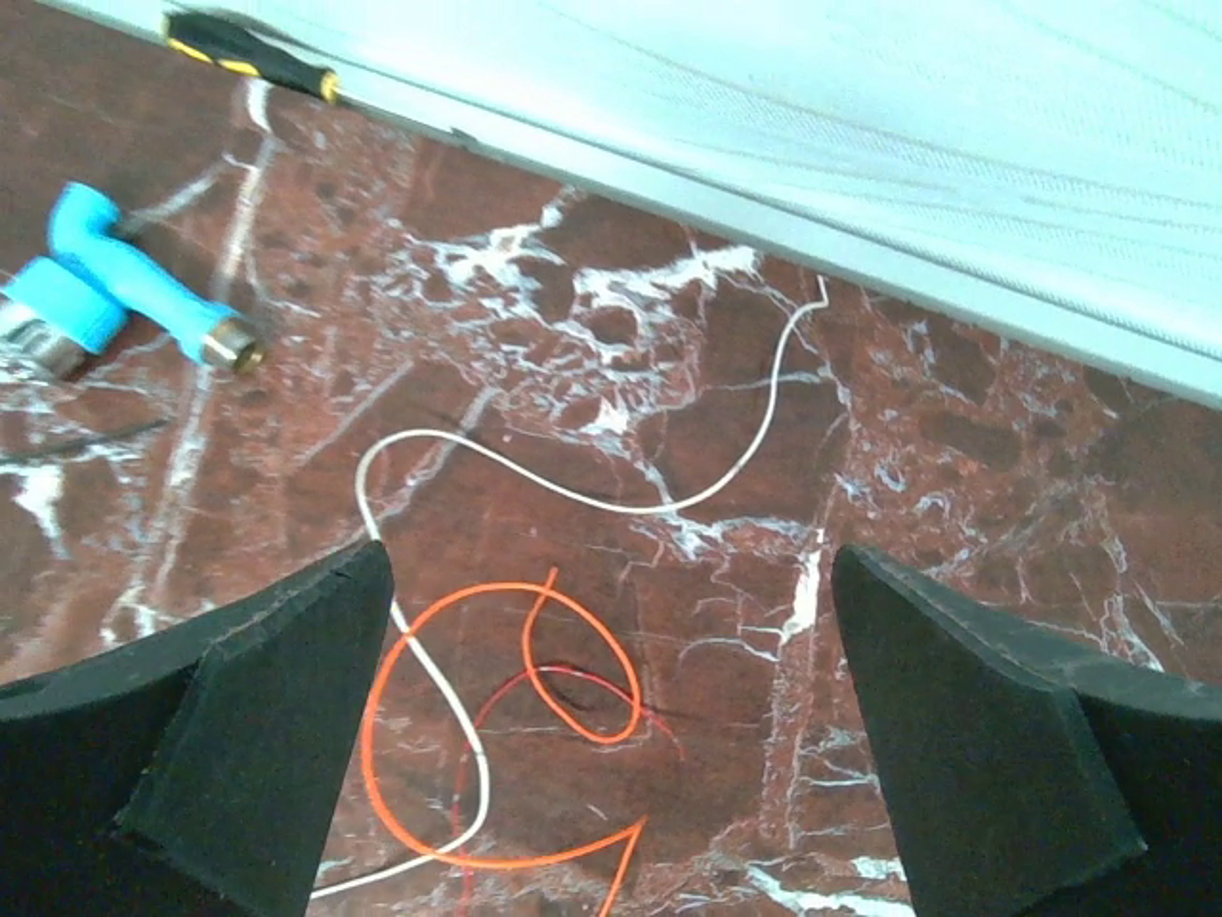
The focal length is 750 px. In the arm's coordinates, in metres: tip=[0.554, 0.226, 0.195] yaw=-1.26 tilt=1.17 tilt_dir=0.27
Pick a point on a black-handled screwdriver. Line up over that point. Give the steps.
Black-handled screwdriver: pixel (205, 37)
Spot straight below the gripper: (563, 624)
Offset right in the image ≈ -0.182 m
Offset up in the image ≈ 0.279 m
Image right, in the arm's axes = (cos(yaw), sin(yaw)) = (cos(-1.26), sin(-1.26)) = (0.306, -0.952)
Image up, in the arm's axes = (-sin(yaw), cos(yaw)) = (0.952, 0.306)
Move = offset right · image right + offset up · image up = -0.182 · (0.306, -0.952) + 0.279 · (0.952, 0.306) = (0.210, 0.259) m
Target = tip + move = (0.554, 0.226) + (0.210, 0.259) = (0.764, 0.485) m
Length of the move = √(0.210² + 0.259²) = 0.333 m
Already lined up (within 0.02 m)? 0.333 ≥ 0.02, so no
